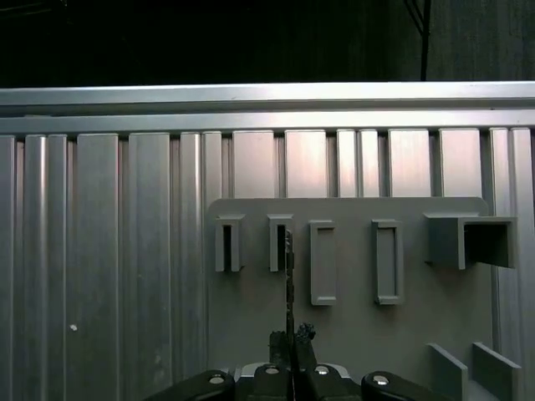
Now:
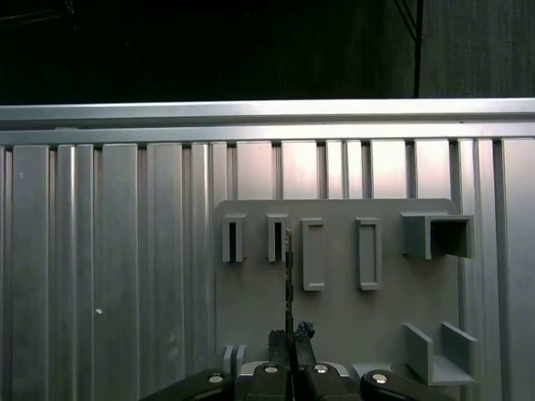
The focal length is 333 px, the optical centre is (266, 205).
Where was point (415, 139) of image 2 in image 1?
[439, 129]
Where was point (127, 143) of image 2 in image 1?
[106, 132]
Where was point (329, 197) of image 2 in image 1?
[341, 195]
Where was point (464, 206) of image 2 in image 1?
[497, 207]
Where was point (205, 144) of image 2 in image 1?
[196, 134]
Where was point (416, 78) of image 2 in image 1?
[423, 74]
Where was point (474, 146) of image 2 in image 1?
[509, 137]
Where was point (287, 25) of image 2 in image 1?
[289, 19]
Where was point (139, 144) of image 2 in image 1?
[119, 133]
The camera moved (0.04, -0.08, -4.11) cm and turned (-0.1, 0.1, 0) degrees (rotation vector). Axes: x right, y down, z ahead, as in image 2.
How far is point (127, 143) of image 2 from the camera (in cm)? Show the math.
Same point in image 1: (106, 132)
Lens distortion: small
Without the rotation = (106, 132) rotated by (0.1, -0.1, 0) degrees = (105, 131)
Disparity in x = 105 - 127 = -22 px
Pixels from centre = 105 - 266 = -161 px
Depth = (focal length * move right - pixels from centre * move ahead) / disparity = (333 * 0.04 - (-161) * (-4.11)) / (-22) = (13.32 - 661.71) / (-22) = -648.39 / (-22) = 29.5 cm
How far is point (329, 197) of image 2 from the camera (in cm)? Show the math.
Same point in image 1: (341, 195)
Lens distortion: small
Without the rotation = (341, 195) rotated by (0.1, -0.1, 0) degrees = (340, 194)
Disparity in x = 340 - 329 = 11 px
Pixels from centre = 340 - 266 = 74 px
Depth = (focal length * move right - pixels from centre * move ahead) / disparity = (333 * 0.04 - 74 * (-4.11)) / 11 = (13.32 - (-304.14)) / 11 = 317.46 / 11 = 28.9 cm
